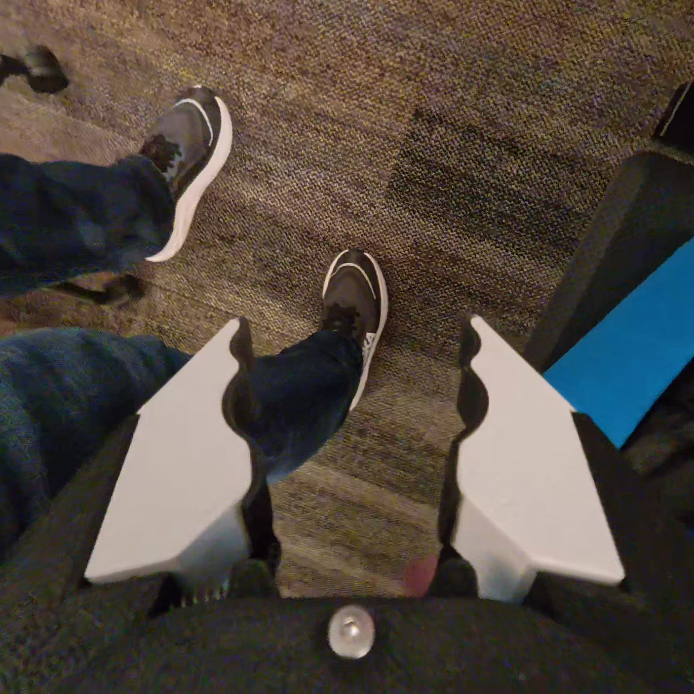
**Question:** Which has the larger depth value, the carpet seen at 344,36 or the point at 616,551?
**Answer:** carpet seen at 344,36

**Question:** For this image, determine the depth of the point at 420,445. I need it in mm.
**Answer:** 808

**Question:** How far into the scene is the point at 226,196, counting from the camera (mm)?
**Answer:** 742

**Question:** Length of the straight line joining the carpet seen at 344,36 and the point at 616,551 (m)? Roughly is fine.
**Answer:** 0.79

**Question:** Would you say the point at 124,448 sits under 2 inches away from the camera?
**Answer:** no

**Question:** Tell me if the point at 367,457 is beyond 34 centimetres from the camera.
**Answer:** yes

